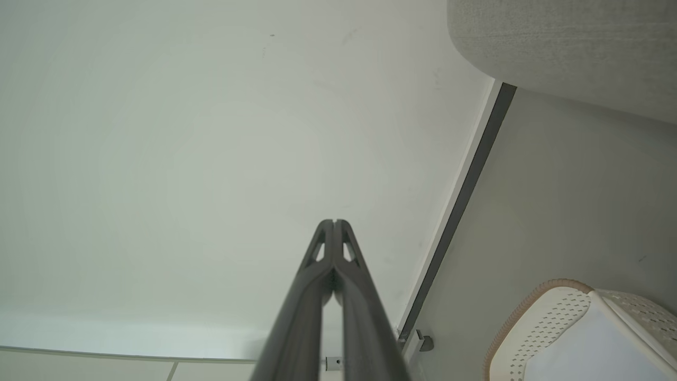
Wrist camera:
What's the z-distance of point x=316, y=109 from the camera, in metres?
0.628 m

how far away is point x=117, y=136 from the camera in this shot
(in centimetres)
62.5 cm

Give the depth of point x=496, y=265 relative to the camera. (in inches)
26.2 in

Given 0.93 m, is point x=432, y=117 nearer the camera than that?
Yes

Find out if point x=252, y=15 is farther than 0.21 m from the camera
Yes

